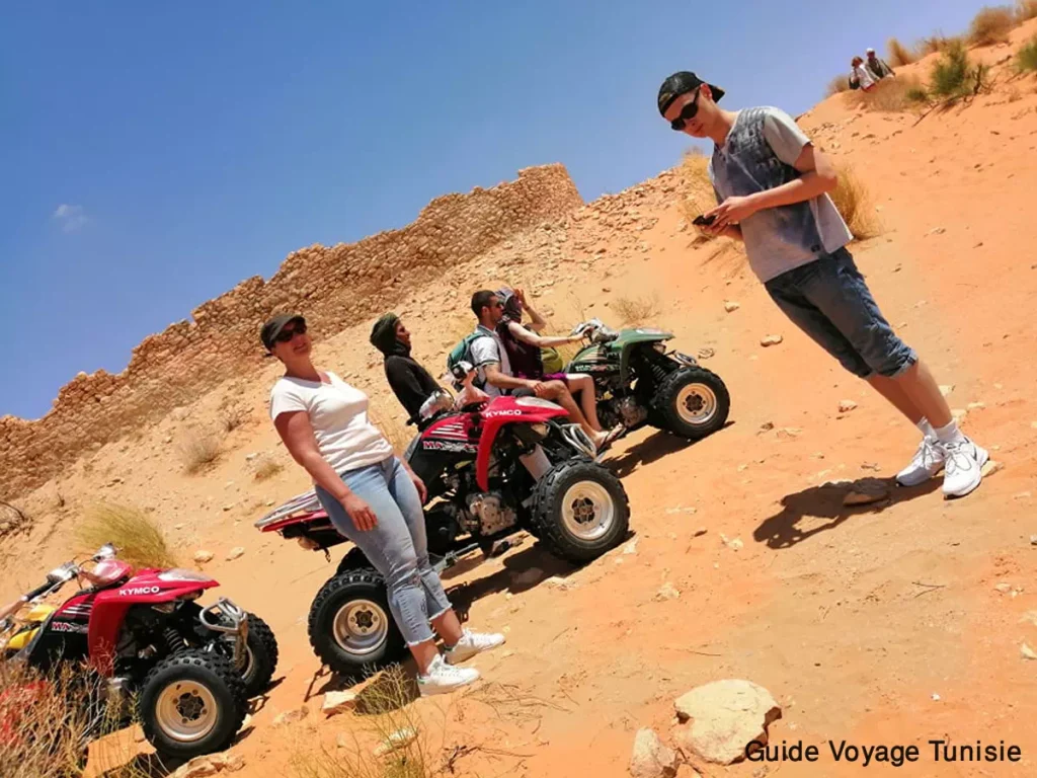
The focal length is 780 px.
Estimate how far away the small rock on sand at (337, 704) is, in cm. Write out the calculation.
Opposite edges: (322, 703), (355, 703)
Physical size ≈ 15.9 cm
Size in pixels = 355 - 322 = 33 px
Depth = focal length × physical size / size in pixels = 780 × 15.9 / 33 = 375.8 cm
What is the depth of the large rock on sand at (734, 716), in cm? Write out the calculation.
Opposite edges: (673, 708), (780, 708)
Physical size ≈ 32.3 cm
Size in pixels = 780 - 673 = 107 px
Depth = focal length × physical size / size in pixels = 780 × 32.3 / 107 = 235.5 cm
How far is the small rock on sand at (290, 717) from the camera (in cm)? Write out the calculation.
Opposite edges: (272, 722), (308, 710)
Physical size ≈ 19.3 cm
Size in pixels = √((308 - 272)² + (722 - 710)²) = 38 px
Depth = focal length × physical size / size in pixels = 780 × 19.3 / 38 = 396.2 cm
